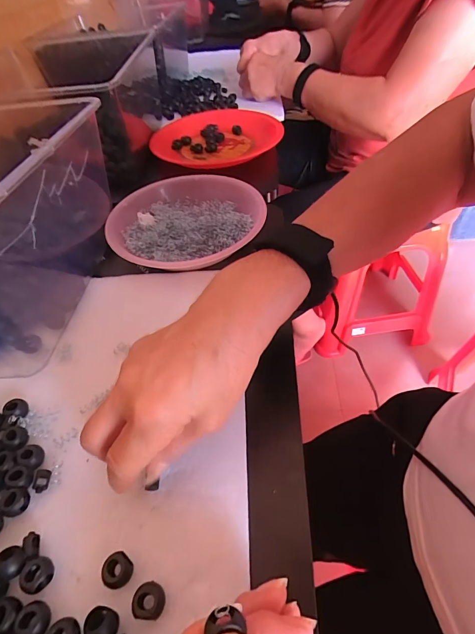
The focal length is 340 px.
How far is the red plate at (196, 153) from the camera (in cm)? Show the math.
Edges: (149, 148), (284, 130)
Real span ≈ 24.0 cm
Span in the image = √((284 - 149)² + (148 - 130)²) = 136 px
Distance = focal length × real span / span in the image = 340 × 24.0 / 136 = 60.0 cm
